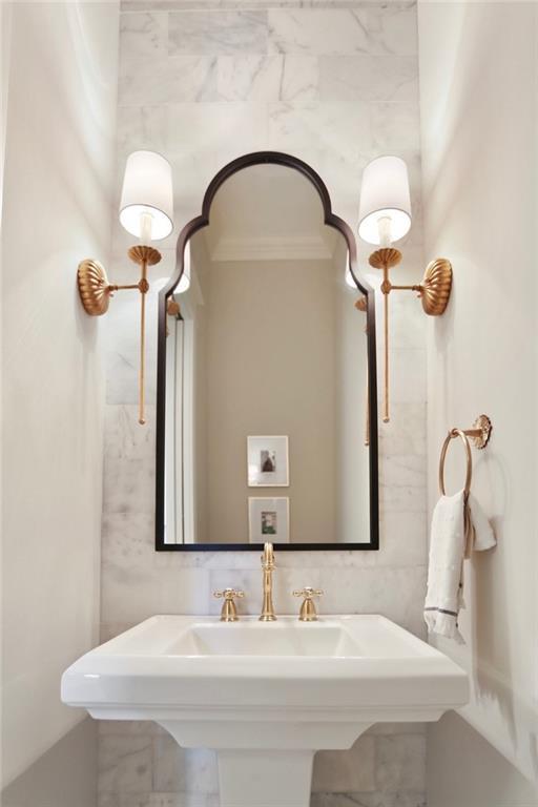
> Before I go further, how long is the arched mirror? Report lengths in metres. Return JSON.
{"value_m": 0.99}
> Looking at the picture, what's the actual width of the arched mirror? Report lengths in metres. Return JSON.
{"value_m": 0.53}
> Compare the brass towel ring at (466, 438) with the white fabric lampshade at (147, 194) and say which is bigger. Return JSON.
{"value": "white fabric lampshade"}
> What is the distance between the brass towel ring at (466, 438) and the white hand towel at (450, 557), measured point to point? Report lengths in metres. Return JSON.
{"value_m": 0.24}
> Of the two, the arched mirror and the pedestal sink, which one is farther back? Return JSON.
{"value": "arched mirror"}
